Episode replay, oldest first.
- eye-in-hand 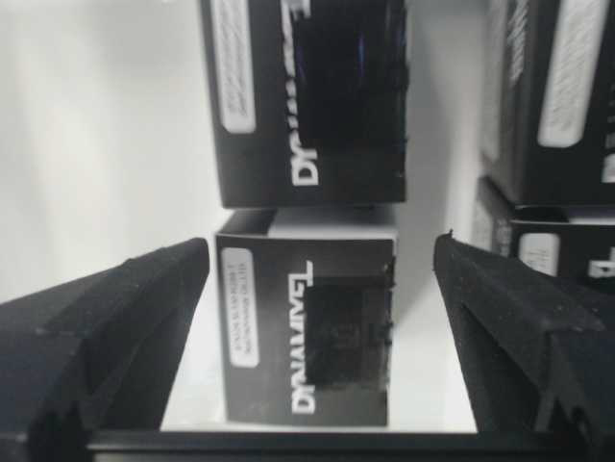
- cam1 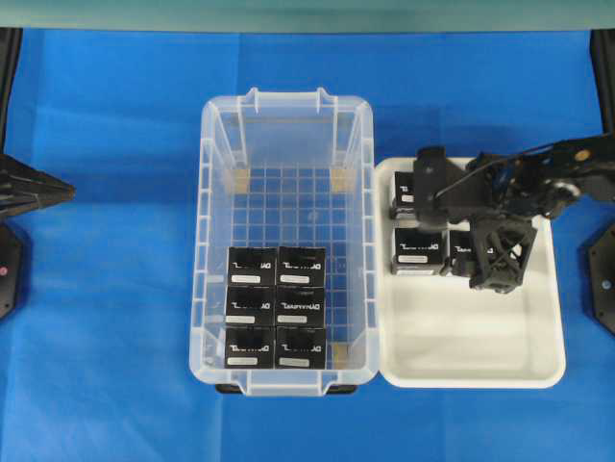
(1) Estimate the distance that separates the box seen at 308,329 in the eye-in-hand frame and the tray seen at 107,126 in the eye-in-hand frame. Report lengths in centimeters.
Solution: I'd say 9.9 centimetres.
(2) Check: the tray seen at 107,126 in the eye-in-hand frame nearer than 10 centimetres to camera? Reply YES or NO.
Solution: NO
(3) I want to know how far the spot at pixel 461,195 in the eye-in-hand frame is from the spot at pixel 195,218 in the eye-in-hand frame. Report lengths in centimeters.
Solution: 8.9 centimetres or so.
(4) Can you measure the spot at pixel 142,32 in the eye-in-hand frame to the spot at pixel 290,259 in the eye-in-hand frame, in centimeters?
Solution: They're about 9.2 centimetres apart.
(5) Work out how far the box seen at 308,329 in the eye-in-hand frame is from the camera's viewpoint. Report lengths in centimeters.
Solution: Roughly 16.5 centimetres.
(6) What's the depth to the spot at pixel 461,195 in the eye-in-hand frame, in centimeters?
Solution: Roughly 19.8 centimetres from the viewpoint.
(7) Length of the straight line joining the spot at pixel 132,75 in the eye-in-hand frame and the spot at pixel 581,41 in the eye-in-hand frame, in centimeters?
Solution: 13.3 centimetres or so.
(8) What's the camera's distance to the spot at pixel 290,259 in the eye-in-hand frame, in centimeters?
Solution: Its depth is about 15.8 centimetres.
